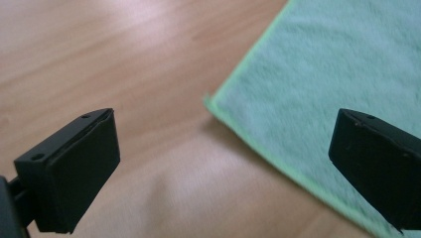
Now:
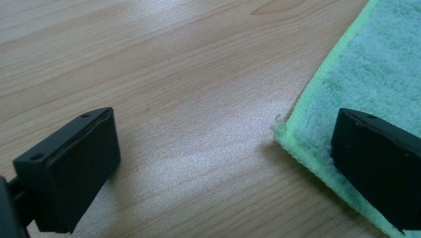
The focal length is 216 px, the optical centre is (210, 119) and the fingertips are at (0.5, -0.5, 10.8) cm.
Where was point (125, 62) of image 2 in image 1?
[106, 78]
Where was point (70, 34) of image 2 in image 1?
[68, 62]
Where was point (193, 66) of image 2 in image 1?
[152, 77]
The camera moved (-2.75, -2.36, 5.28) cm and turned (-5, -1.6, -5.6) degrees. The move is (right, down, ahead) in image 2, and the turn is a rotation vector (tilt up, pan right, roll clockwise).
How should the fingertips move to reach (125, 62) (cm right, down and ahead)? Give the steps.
Match in image 1: (106, 78)
Lens distortion: small
Corrected for the turn = (106, 78) rotated by (5, 1.6, 5.6) degrees = (117, 49)
Disparity in y = 49 − 62 = -13 px
Pixels from centre = 49 − 119 = -70 px
Depth = (focal length × move down − pixels from centre × move ahead) ÷ disparity = (216 × (-2.36) − (-70) × 5.28) ÷ (-13) = (-509.76 − (-369.6)) ÷ (-13) = -140.16 ÷ (-13) = 10.8 cm
Right of the camera = (x − centre x) × depth ÷ focal length = (125 − 210) × 10.8 ÷ 216 = -4.3 cm
Down from the camera = (y − centre y) × depth ÷ focal length = (62 − 119) × 10.8 ÷ 216 = -2.9 cm
Offset = (right, down, depth) − fingertips = (-4.3, -2.9, 10.8) − (0.5, -0.5, 10.8) = (-4.8, -2.4, 0.0) cm
Is that point where the fingertips would close? no
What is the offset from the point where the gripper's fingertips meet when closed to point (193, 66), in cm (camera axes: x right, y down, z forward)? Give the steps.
Match in image 1: (152, 77)
Lens distortion: small
Corrected for the turn = (152, 77) rotated by (5, 1.6, 5.6) degrees = (163, 52)
Disparity in x = 163 − 193 = -30 px
Pixels from centre = 163 − 210 = -47 px
Depth = (focal length × move right − pixels from centre × move ahead) ÷ disparity = (216 × (-2.75) − (-47) × 5.28) ÷ (-30) = (-594 − (-248.16)) ÷ (-30) = -345.84 ÷ (-30) = 11.5 cm
Right of the camera = (x − centre x) × depth ÷ focal length = (193 − 210) × 11.5 ÷ 216 = -0.9 cm
Down from the camera = (y − centre y) × depth ÷ focal length = (66 − 119) × 11.5 ÷ 216 = -2.8 cm
Offset = (right, down, depth) − fingertips = (-0.9, -2.8, 11.5) − (0.5, -0.5, 10.8) = (-1.4, -2.3, 0.7) cm
Is that point where the fingertips would close? no
